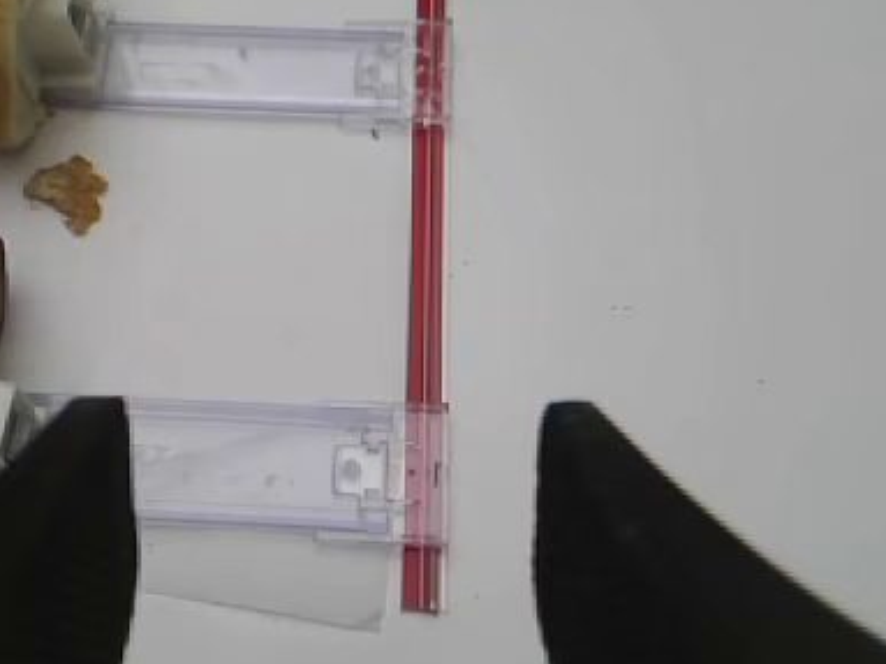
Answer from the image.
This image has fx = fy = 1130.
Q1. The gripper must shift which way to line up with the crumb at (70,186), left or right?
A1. left

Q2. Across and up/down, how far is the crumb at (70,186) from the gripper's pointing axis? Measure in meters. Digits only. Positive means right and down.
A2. -0.083, 0.061

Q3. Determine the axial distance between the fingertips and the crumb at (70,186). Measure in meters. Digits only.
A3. 0.234

